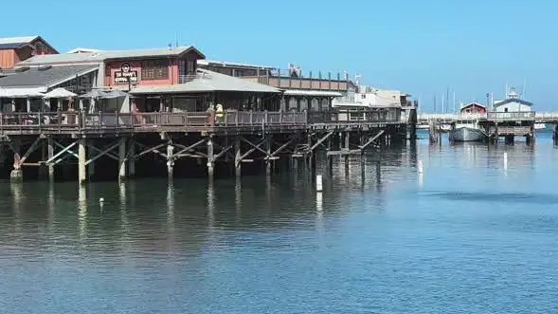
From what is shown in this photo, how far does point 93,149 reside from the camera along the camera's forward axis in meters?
67.1

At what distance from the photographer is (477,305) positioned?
31030 millimetres

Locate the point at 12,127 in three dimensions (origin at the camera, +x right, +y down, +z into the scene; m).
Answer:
(-17.43, -1.92, 65.67)

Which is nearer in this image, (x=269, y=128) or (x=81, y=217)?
(x=81, y=217)

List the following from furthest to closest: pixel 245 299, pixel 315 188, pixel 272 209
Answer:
pixel 315 188, pixel 272 209, pixel 245 299

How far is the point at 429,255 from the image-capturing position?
3981cm

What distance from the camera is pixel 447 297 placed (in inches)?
1265

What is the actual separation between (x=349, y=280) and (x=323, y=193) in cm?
2974

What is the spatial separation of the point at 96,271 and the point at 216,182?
31976 millimetres

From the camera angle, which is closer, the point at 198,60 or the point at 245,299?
the point at 245,299

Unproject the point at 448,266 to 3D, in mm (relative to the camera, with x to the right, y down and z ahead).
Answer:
(6049, 3913, 37583)

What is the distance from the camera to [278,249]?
40628mm

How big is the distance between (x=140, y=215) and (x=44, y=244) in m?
9.70

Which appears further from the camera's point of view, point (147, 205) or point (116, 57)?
point (116, 57)

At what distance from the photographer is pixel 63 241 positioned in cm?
4185

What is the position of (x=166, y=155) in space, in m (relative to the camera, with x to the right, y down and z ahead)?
(-7.50, -0.12, 67.65)

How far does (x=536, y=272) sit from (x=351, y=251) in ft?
23.7

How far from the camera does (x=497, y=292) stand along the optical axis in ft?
108

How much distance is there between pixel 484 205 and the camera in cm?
5841

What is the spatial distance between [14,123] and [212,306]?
40.1m

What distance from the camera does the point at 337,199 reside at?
60290mm

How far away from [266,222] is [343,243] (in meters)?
6.86

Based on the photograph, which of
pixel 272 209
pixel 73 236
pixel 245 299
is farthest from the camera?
pixel 272 209
